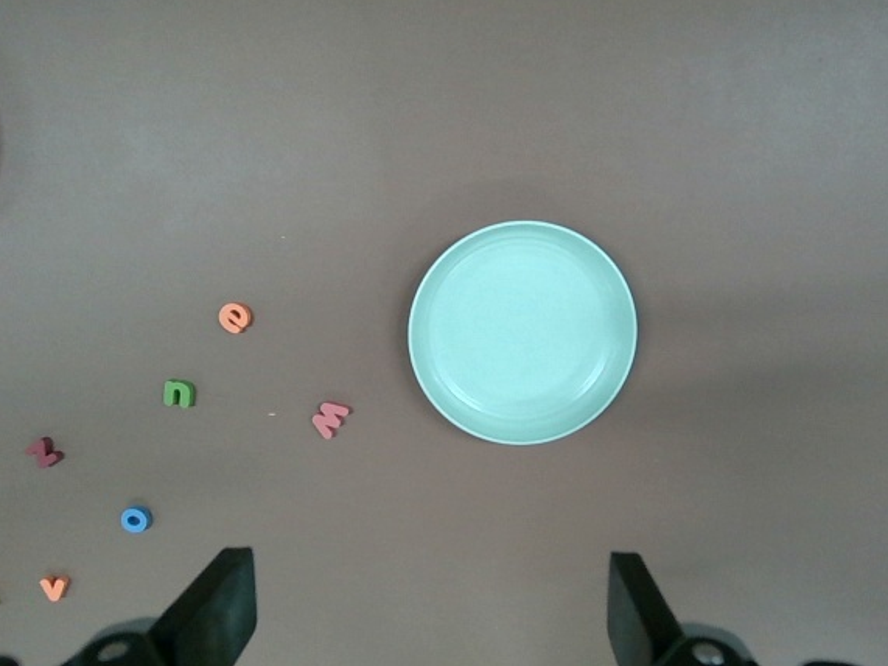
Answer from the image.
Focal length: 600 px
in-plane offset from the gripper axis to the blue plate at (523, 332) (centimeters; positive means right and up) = 5.6, 2.8
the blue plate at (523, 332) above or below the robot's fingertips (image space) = above
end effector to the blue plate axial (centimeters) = 38.4
